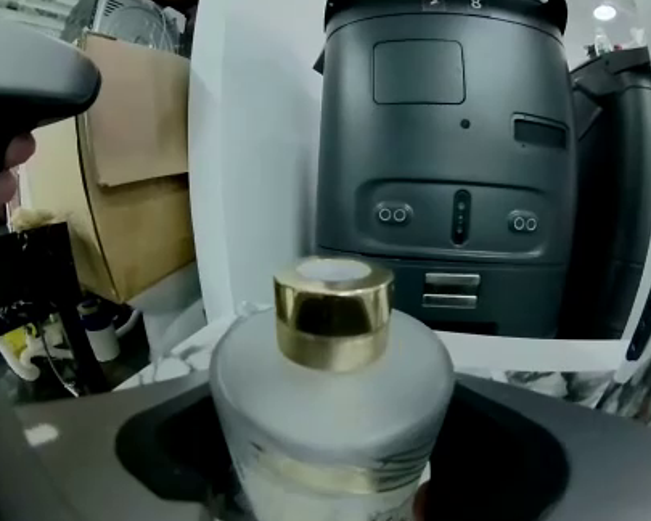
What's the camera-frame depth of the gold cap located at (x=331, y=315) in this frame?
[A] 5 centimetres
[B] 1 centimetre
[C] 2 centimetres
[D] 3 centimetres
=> A
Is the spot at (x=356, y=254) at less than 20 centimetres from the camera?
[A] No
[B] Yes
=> A
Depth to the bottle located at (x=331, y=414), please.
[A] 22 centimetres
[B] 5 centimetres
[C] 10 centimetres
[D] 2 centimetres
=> B
